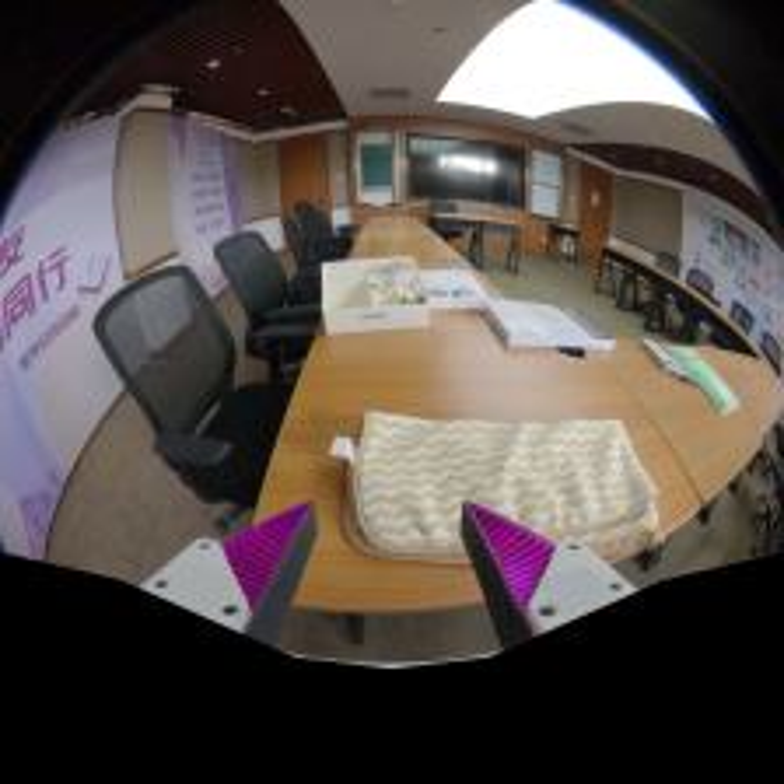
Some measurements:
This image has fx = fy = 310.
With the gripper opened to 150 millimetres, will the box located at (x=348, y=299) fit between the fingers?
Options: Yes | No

No

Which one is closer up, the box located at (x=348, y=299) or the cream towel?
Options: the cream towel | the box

the cream towel

